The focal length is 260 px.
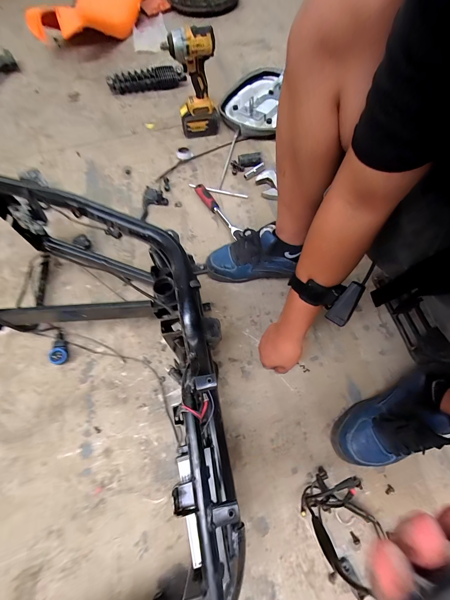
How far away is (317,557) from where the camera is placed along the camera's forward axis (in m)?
0.439

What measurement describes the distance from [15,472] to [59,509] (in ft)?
0.370

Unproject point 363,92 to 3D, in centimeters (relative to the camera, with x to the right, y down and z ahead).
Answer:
(15.1, -22.7, 28.4)

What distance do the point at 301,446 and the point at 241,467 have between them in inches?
4.84

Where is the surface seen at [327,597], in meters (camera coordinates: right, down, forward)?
(0.166, 0.481, 0.420)

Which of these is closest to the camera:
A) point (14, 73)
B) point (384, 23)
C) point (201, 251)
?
point (384, 23)

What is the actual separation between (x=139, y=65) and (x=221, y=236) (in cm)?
90.2

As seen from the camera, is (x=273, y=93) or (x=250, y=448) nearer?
(x=250, y=448)

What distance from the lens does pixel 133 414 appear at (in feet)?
1.730

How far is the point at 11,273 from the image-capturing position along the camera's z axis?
658 millimetres

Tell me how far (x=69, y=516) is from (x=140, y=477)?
0.420ft

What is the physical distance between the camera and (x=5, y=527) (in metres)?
0.449

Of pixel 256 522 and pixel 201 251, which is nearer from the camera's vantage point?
pixel 256 522

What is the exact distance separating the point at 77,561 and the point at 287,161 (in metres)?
0.737

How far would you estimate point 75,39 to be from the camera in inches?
39.93

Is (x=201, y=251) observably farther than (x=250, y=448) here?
Yes

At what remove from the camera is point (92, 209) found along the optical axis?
44.2 centimetres

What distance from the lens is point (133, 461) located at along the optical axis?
1.622ft

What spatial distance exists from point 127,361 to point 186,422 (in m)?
0.303

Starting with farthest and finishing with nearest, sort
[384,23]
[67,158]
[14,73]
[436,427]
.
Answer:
[14,73] > [67,158] > [436,427] > [384,23]

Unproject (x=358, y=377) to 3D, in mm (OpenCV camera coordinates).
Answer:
(287, 168, 561)

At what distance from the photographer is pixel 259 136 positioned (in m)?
0.881

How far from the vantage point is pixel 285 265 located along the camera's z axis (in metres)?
0.583
